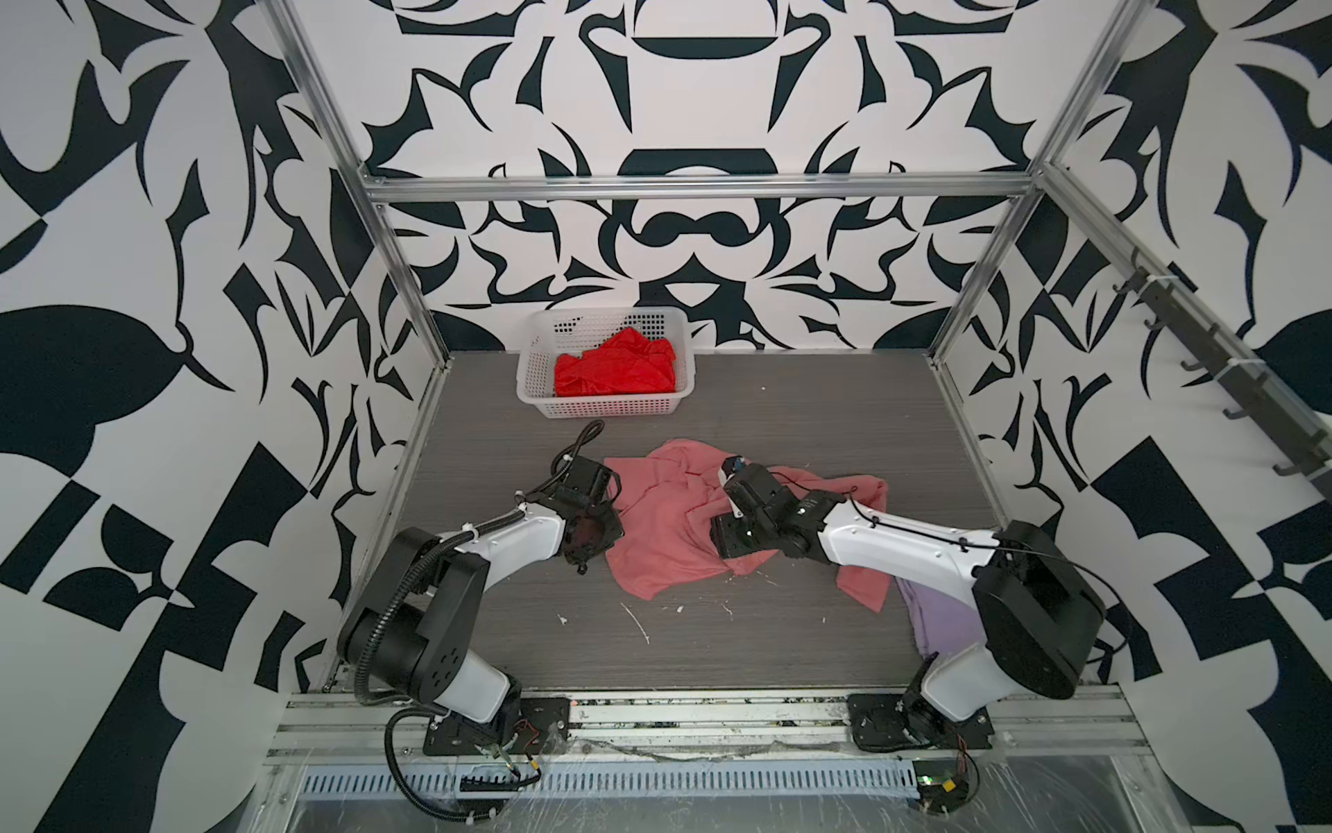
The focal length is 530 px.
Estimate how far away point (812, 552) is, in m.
0.633
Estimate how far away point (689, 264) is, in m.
1.110
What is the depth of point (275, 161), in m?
0.769
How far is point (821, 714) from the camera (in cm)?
76.6
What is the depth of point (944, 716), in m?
0.636
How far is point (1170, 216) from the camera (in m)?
0.713
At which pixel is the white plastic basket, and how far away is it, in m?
(574, 361), 1.188 m
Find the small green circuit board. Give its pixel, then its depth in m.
(938, 782), 0.719 m
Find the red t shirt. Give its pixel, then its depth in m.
(630, 362), 1.139 m
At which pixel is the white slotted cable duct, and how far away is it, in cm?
(741, 778), 71.5 cm
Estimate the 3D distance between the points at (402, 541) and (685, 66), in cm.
78.2
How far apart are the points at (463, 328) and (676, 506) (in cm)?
67.2
